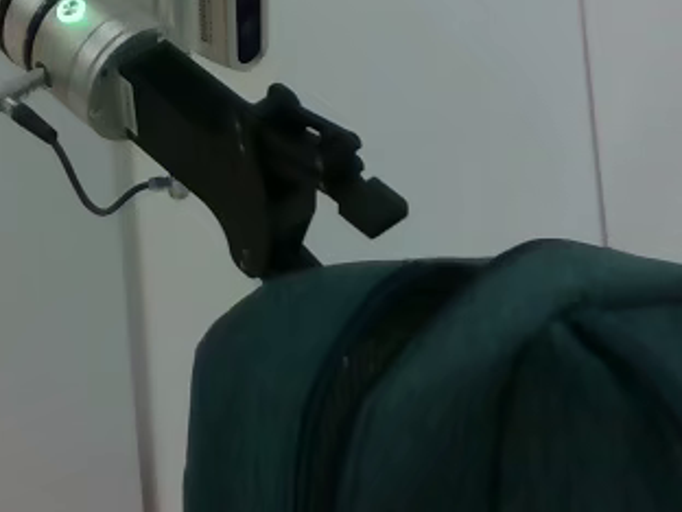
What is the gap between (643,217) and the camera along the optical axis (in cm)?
80.1

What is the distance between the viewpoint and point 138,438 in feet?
5.105

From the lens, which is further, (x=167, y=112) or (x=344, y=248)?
(x=344, y=248)

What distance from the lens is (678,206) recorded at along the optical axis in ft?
2.546

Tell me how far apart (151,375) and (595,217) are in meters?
0.807

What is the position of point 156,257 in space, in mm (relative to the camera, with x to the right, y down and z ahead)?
(-209, 2, 1488)

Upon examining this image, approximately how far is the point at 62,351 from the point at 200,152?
101.3cm

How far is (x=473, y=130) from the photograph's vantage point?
92.5 centimetres

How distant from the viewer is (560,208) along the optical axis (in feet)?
2.816

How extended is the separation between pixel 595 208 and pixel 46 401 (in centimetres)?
86.7

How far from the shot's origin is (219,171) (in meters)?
0.552

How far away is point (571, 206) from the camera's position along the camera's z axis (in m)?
0.850

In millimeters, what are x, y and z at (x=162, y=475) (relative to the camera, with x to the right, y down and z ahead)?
(-206, 255, 1534)

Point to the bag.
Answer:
(512, 504)

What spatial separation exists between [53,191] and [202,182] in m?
0.998

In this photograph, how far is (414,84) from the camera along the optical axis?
97.6cm
